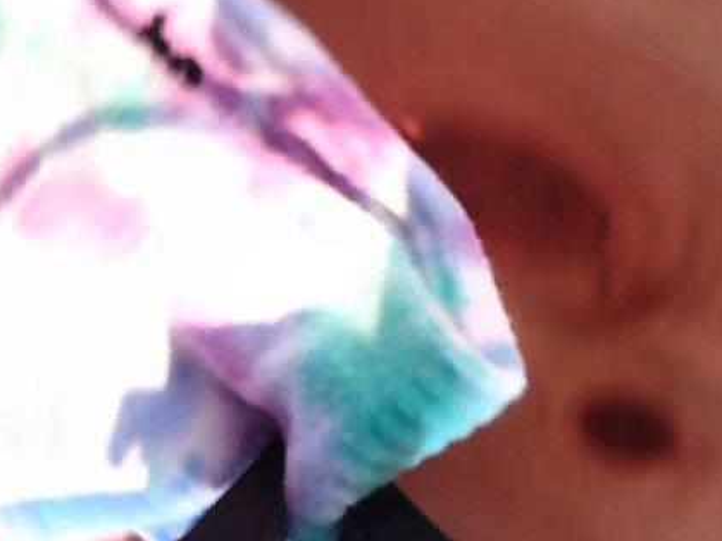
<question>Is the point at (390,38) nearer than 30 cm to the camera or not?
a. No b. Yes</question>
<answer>b.</answer>
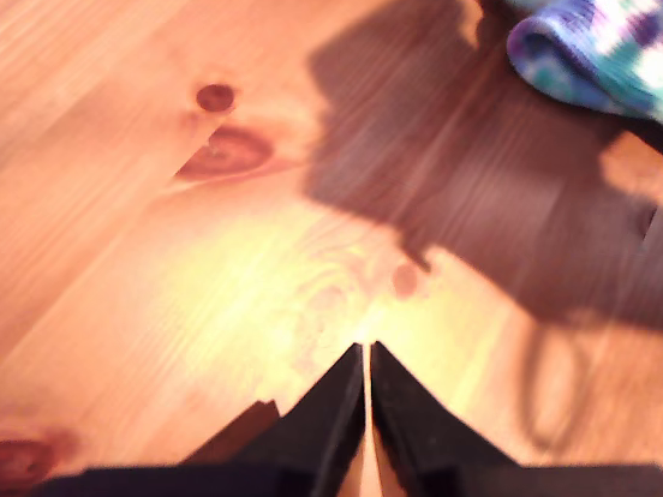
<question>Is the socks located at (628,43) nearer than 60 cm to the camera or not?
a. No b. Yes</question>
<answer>b.</answer>
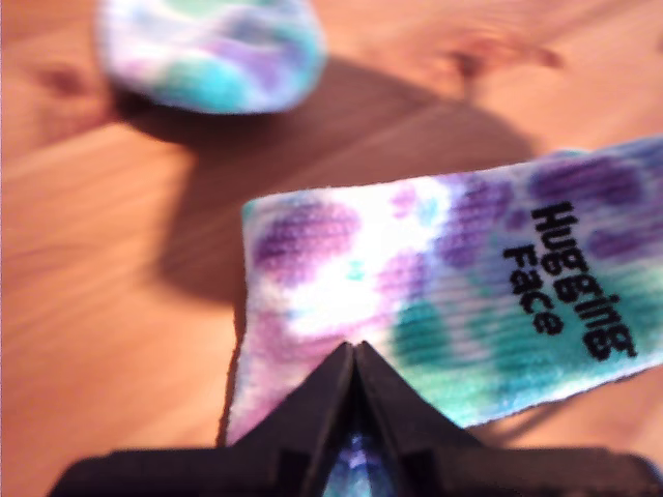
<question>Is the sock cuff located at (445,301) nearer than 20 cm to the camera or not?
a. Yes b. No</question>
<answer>a.</answer>
